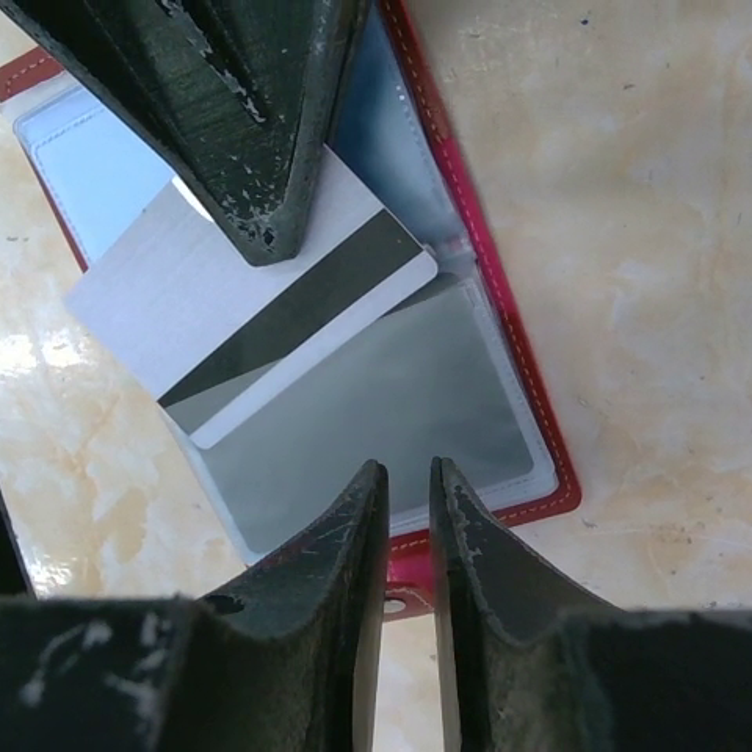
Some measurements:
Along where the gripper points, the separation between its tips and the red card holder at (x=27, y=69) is 88 millimeters.
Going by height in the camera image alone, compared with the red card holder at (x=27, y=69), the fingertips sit lower.
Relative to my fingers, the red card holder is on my left.
